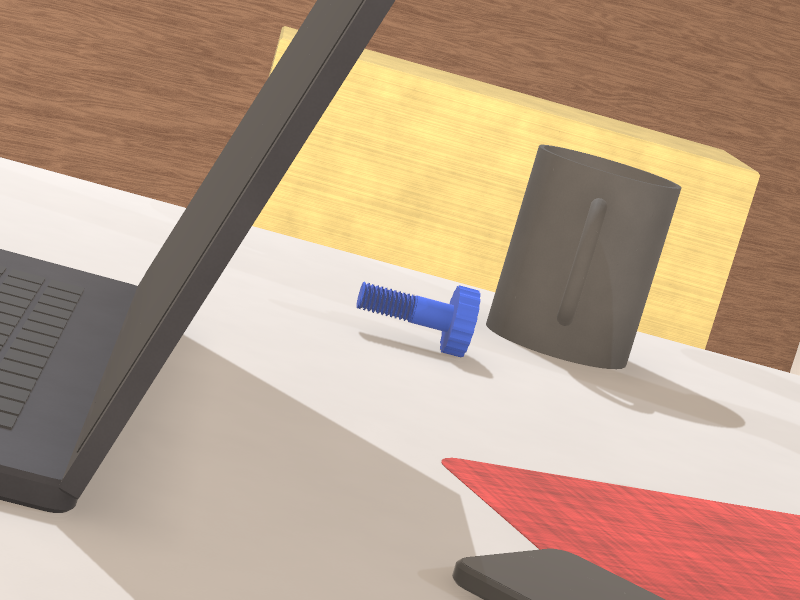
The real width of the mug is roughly 9 cm.
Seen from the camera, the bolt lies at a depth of 116 cm.
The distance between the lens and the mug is 120 cm.
